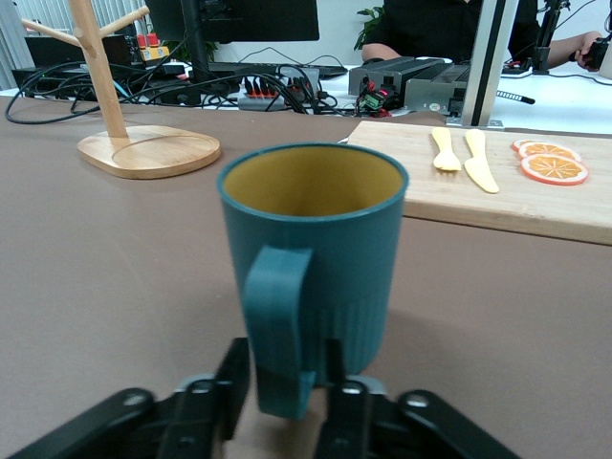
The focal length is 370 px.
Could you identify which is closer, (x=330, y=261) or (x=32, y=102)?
(x=330, y=261)

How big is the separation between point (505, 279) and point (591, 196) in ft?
0.471

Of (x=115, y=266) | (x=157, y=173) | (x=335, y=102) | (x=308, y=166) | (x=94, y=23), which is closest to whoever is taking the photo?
(x=308, y=166)

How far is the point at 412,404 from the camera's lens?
0.107m

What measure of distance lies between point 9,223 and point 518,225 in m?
0.441

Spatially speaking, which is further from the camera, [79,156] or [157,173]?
[79,156]

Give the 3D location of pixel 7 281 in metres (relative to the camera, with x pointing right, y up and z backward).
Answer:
(-0.212, -0.034, -0.258)

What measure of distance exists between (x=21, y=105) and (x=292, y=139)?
63.1 cm

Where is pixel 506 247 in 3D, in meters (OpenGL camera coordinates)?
(0.150, -0.010, -0.280)

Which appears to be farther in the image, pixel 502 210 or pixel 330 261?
pixel 502 210

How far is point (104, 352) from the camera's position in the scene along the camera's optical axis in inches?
7.97

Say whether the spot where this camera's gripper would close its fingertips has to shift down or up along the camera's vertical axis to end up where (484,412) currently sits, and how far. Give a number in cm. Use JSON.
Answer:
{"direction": "down", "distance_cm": 1.9}

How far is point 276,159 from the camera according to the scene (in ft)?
0.623

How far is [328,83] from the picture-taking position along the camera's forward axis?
0.926m

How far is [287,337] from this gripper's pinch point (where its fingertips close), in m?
0.049

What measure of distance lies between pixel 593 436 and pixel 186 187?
14.38 inches

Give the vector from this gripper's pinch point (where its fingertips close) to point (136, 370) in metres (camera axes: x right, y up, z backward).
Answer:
(-0.079, -0.009, -0.027)

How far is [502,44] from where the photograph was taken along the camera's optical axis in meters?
0.477

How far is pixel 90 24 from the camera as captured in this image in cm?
43.2

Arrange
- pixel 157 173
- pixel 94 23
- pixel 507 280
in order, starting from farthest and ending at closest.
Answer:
pixel 94 23, pixel 157 173, pixel 507 280

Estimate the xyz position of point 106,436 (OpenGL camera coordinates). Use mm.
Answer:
(-53, -53, -96)

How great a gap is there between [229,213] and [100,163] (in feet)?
1.208

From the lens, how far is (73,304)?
0.236m

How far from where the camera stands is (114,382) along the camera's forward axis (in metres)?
0.186

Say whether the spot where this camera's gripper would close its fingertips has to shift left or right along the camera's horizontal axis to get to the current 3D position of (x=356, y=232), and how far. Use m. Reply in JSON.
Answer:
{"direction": "right", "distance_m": 0.027}

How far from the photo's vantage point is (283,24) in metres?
0.817

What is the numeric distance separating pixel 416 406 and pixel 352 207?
113 mm
